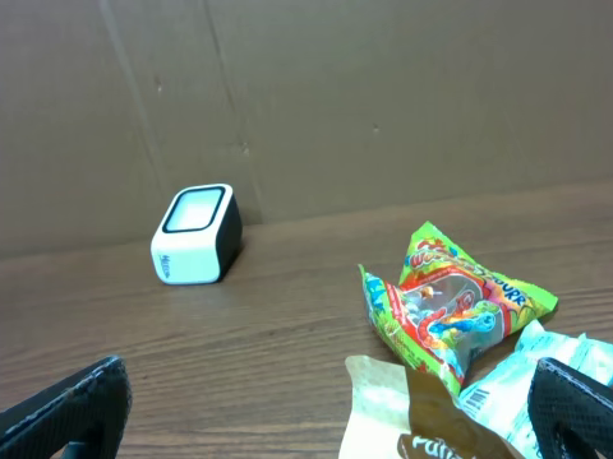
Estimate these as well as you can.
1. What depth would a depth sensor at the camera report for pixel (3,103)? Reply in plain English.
That's 25 inches.
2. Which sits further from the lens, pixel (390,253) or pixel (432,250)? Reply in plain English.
The farther one is pixel (390,253).
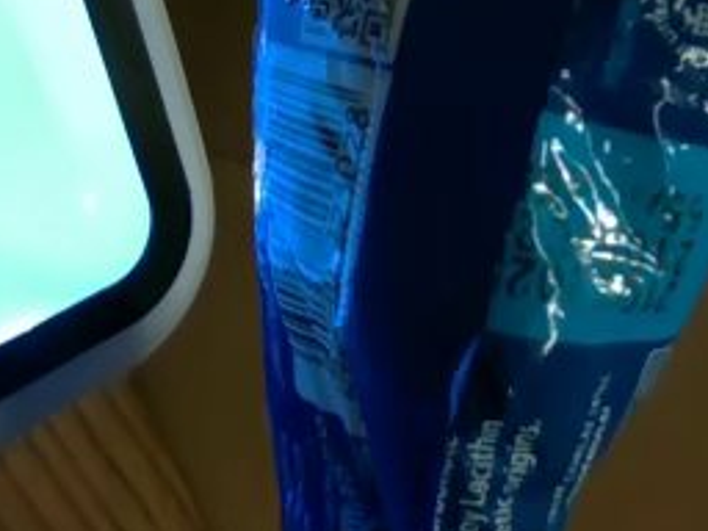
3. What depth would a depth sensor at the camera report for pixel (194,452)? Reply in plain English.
That's 11 inches.
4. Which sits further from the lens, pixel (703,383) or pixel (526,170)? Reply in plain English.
The farther one is pixel (703,383).
